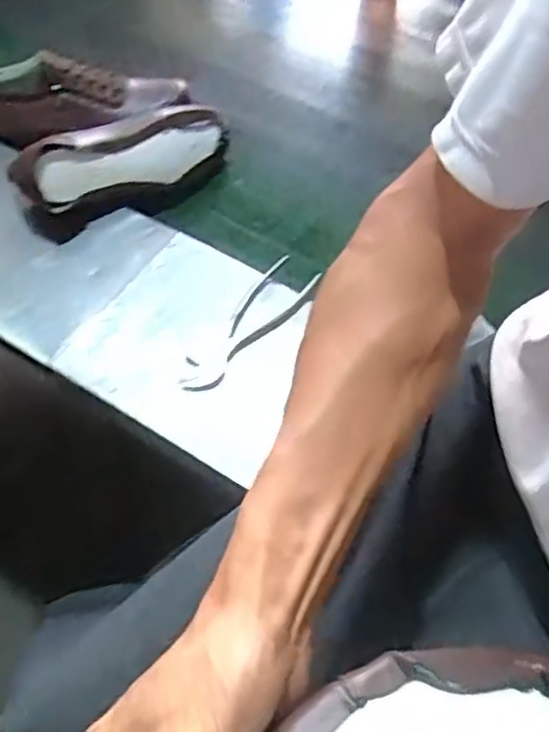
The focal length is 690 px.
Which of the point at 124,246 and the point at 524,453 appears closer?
the point at 524,453

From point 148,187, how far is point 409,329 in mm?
575

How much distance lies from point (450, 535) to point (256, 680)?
0.235 meters

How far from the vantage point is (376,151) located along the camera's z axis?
3.213 feet

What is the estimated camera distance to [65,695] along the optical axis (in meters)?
0.498

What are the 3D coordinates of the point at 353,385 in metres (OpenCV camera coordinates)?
(0.040, 0.010, 0.356)

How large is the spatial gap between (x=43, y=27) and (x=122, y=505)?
3.189 ft

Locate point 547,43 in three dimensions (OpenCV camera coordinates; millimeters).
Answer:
(117, -138, 288)

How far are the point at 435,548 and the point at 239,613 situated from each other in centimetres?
22.0

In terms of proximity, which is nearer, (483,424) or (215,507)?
(483,424)

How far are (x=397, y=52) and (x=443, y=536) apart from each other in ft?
2.935

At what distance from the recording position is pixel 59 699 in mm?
498

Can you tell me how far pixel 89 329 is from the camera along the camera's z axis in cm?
74.7

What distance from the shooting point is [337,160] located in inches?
37.93

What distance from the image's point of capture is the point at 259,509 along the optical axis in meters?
0.333

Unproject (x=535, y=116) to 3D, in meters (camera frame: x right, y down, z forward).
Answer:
(0.119, -0.114, 0.308)

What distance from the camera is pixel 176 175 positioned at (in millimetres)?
869

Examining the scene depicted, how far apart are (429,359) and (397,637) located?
19.4 cm

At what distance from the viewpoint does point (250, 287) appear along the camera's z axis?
77.6 cm

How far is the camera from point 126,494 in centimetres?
147.4

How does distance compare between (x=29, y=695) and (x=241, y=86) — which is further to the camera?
(x=241, y=86)

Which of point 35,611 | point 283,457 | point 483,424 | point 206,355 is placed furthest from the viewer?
point 35,611

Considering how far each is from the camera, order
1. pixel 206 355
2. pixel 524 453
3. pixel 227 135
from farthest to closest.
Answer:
pixel 227 135
pixel 206 355
pixel 524 453
